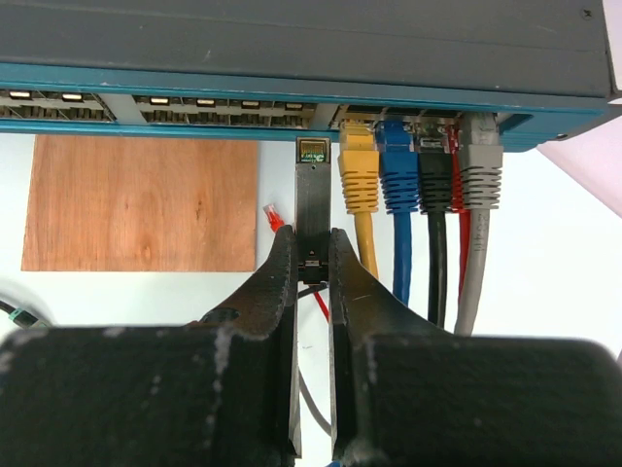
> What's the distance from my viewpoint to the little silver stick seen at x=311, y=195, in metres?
0.143 metres
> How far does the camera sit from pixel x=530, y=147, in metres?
0.165 metres
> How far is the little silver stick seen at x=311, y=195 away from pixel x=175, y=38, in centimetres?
6.6 centimetres
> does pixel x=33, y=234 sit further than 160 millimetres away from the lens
yes
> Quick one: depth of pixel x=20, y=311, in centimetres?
35.6 centimetres
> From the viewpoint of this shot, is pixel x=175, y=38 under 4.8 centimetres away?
no
